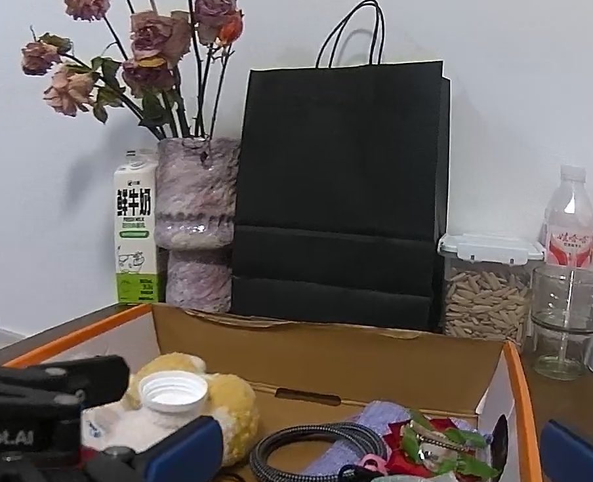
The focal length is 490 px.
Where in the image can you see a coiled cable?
[317, 452]

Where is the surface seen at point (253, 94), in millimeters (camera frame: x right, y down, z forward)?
(-59, -187, 607)

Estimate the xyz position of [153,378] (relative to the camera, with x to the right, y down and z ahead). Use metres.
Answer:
(-0.088, 0.079, 0.277)

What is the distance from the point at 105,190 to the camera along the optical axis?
34.05 inches

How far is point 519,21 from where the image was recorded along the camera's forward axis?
55.7 cm

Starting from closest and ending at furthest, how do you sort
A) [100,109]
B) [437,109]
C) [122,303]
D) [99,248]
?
[437,109] < [100,109] < [122,303] < [99,248]

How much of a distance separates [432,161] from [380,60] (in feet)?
0.701

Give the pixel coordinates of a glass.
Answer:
(565, 321)

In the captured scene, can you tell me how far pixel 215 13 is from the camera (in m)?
0.526

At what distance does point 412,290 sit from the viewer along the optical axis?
21.00 inches

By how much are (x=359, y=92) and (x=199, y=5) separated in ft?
0.726

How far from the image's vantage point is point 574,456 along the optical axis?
9.7 centimetres

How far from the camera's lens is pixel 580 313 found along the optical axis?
45.3cm

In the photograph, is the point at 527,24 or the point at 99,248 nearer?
the point at 527,24

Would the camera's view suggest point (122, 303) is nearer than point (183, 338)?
No

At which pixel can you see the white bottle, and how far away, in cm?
[173, 393], 26.4 cm

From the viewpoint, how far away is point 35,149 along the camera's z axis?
94.5cm

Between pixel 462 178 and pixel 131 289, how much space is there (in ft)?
1.667

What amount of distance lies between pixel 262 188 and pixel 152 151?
22.9 cm

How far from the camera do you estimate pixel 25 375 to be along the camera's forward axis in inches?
5.38
